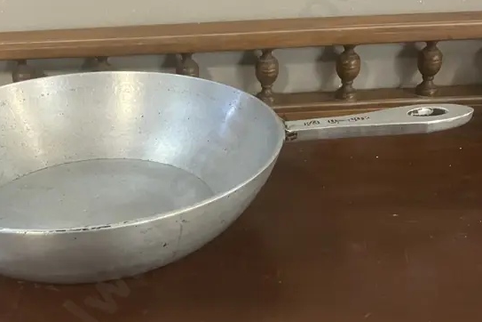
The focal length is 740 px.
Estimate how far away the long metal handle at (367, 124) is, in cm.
59.5
